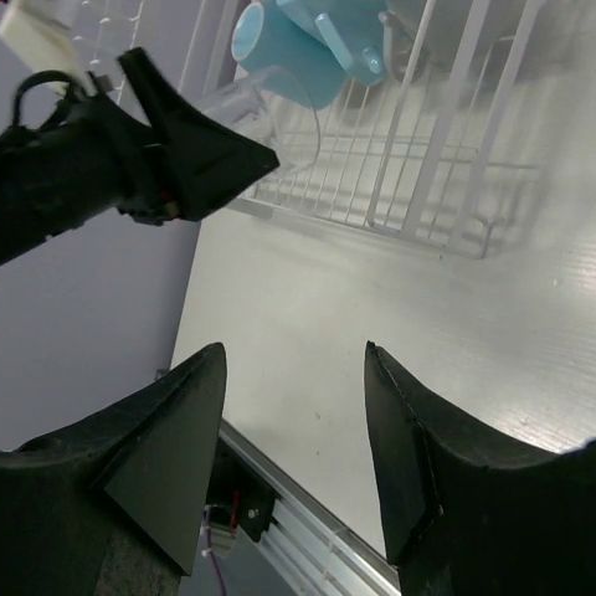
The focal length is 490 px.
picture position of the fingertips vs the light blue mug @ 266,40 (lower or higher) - Lower.
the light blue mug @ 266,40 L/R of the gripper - Left.
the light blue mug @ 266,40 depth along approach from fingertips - 0.40 metres.
